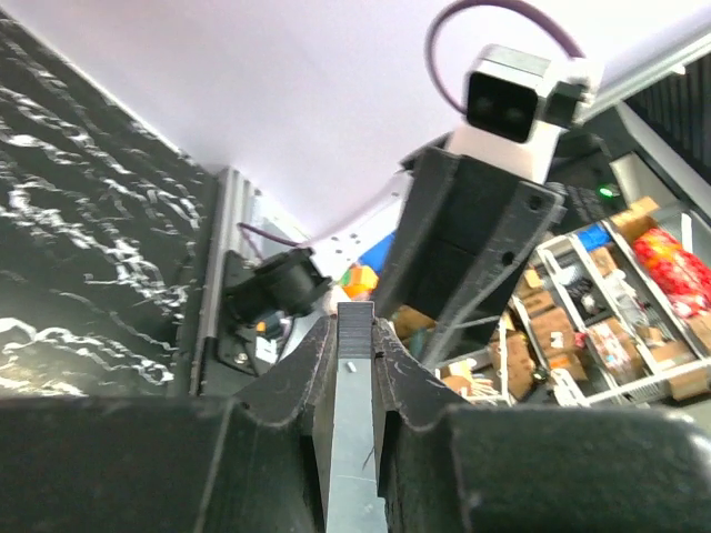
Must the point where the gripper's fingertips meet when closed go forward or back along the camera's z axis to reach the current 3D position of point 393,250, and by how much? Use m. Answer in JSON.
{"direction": "forward", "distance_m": 0.090}

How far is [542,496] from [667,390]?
13.158 feet

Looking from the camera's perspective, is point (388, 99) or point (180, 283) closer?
point (180, 283)

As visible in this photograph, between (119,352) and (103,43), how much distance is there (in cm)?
46.9

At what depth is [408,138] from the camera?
0.82m

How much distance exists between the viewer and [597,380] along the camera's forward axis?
3.44 meters

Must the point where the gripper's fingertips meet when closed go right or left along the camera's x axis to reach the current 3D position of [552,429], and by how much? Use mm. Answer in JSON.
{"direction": "right", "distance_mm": 17}

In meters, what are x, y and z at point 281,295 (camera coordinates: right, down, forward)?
(-0.100, 0.034, 0.573)

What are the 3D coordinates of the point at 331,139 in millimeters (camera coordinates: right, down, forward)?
(-47, -244, 806)

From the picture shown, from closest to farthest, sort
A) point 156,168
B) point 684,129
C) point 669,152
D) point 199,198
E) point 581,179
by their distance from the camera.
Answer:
point 581,179
point 156,168
point 199,198
point 684,129
point 669,152

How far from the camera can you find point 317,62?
0.69 m

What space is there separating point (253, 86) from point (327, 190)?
25.8cm

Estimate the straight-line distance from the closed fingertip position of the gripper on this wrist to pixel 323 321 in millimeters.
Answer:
15

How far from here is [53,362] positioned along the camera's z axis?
15.37 inches

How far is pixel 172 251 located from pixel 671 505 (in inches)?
24.54

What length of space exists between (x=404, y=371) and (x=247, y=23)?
0.69 m

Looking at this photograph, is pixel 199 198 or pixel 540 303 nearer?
pixel 199 198

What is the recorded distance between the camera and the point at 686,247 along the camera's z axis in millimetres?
3592

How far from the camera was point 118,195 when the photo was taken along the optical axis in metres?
0.55

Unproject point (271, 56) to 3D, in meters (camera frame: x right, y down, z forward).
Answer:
(-0.134, -0.338, 0.677)

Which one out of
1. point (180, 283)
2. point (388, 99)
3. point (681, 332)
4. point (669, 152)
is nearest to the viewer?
point (180, 283)

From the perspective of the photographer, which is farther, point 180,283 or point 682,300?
point 682,300

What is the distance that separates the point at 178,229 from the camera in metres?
0.62

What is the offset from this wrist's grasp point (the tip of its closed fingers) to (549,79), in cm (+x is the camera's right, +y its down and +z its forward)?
(9.8, -11.5, 6.6)

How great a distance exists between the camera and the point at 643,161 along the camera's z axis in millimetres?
4103

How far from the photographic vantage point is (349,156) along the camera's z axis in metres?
0.84

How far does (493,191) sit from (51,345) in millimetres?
406
